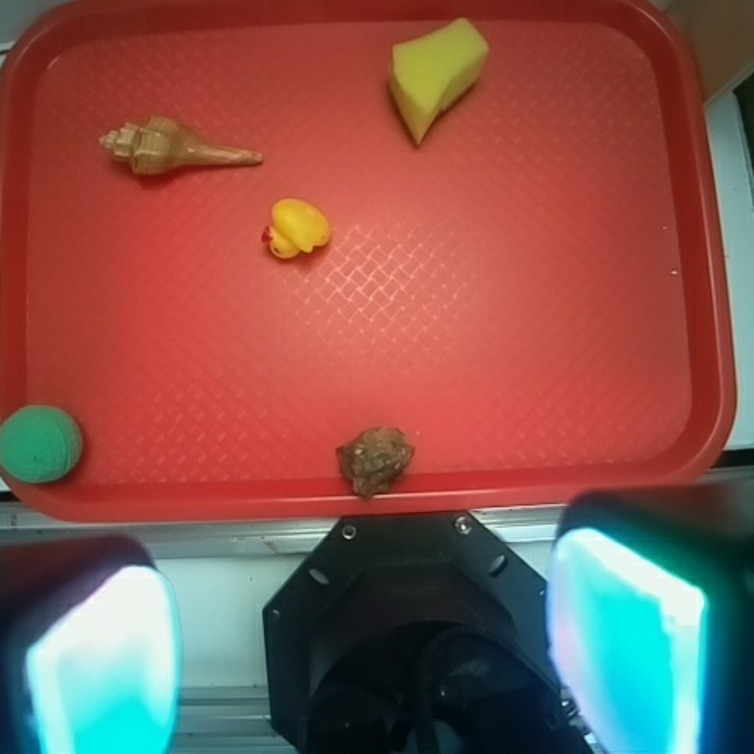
For the rock at pixel (374, 461), the width is 3.6 centimeters.
distance from the whole red tray at pixel (365, 500) to the rock at pixel (374, 461) is roughly 2.5 centimeters
